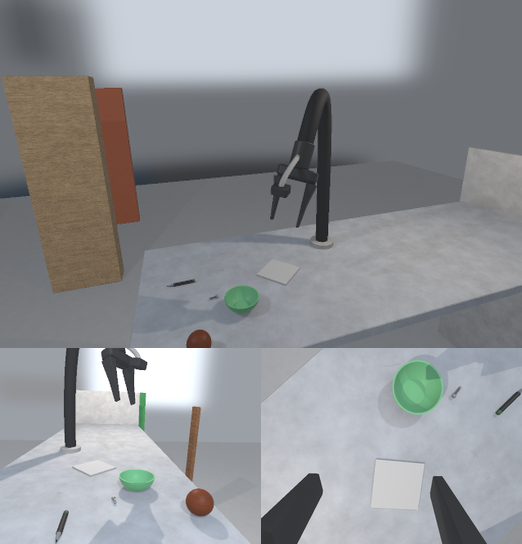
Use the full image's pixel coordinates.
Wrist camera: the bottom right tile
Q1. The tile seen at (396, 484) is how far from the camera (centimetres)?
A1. 33 centimetres

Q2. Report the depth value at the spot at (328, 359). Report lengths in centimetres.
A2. 29 centimetres

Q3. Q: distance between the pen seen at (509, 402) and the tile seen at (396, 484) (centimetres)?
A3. 31 centimetres

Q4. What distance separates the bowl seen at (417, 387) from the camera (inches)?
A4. 12 inches

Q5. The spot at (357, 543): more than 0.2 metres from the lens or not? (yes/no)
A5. yes

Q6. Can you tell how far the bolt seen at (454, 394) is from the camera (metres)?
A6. 0.32 metres

